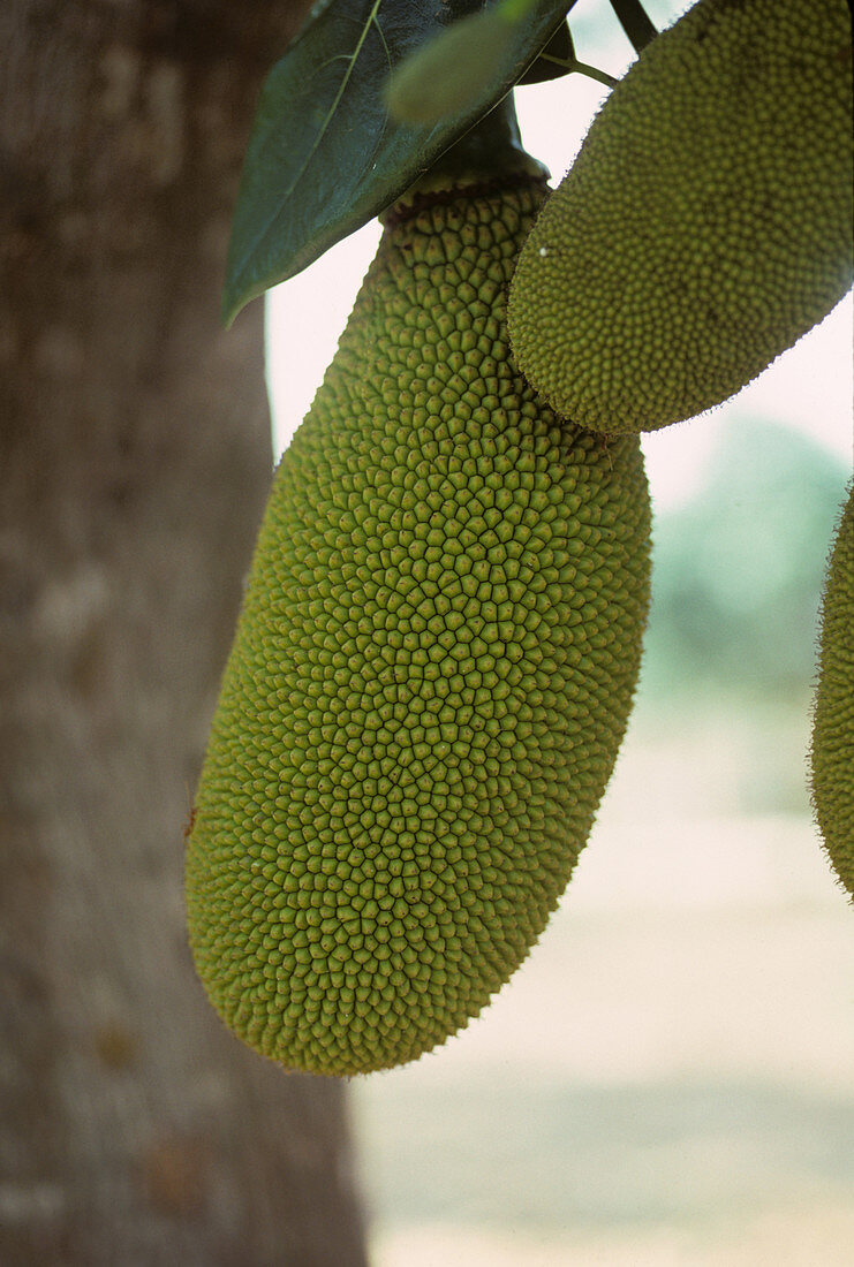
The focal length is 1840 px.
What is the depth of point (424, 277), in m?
0.832
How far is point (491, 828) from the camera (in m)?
0.806
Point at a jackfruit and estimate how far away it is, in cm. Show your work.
Location: (415, 669)
Endpoints: (339, 1068), (509, 181)
Span in the image = sqrt((509 - 339)^2 + (1068 - 181)^2) = 903 px
Real span ≈ 40.0 cm
Distance = focal length * real span / span in the image = 1840 * 40.0 / 903 = 81.5 cm
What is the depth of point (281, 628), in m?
0.831
